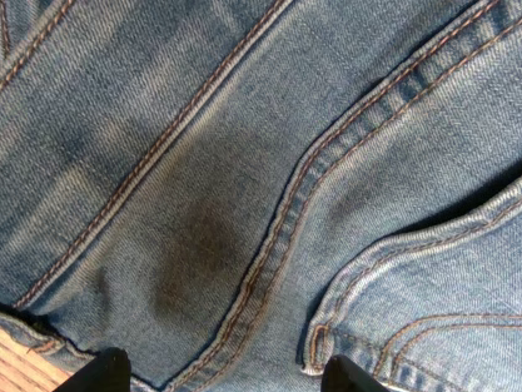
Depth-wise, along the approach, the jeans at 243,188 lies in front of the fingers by 0.058 metres.
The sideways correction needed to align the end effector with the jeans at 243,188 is 0.006 metres right.
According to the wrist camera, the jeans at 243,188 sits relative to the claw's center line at 0.024 metres up.
